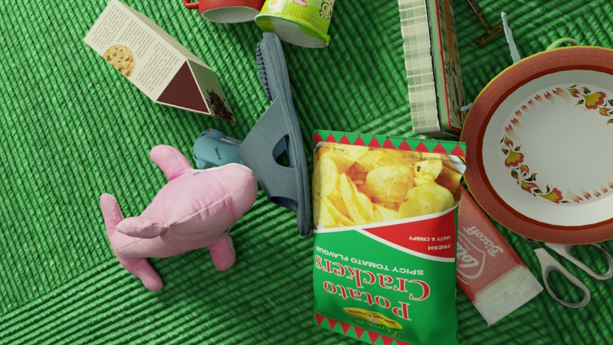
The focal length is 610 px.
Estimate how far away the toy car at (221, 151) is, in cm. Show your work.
Opposite edges: (192, 147), (240, 147)
Actual span ≈ 6.4 cm
Span in pixels = 240 − 192 = 48 px
Depth = focal length × actual span ÷ span in pixels = 610 × 6.4 ÷ 48 = 81.3 cm
